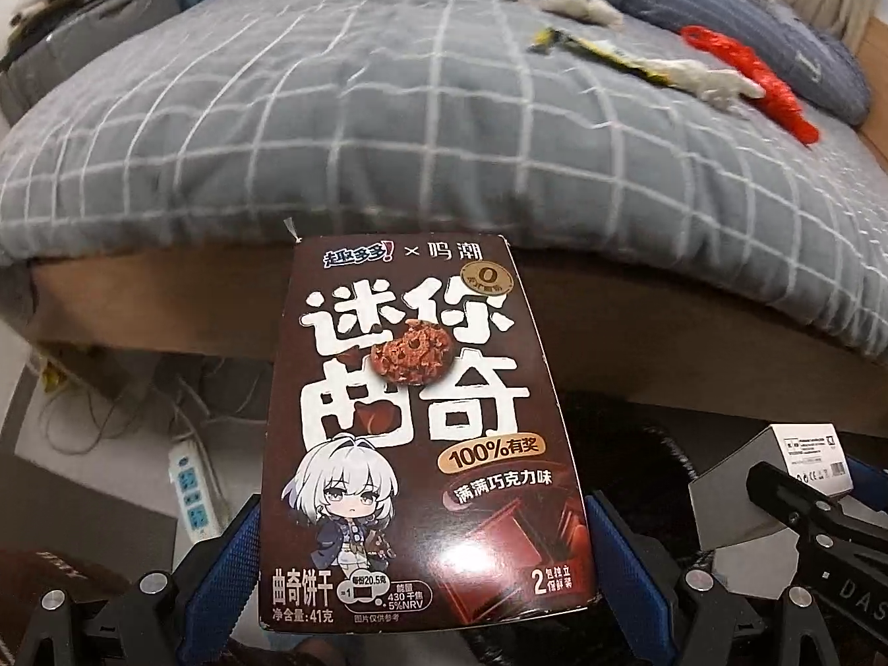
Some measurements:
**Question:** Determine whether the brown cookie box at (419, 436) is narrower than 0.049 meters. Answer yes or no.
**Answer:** No

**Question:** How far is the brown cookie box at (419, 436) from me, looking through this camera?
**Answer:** 11.4 centimeters

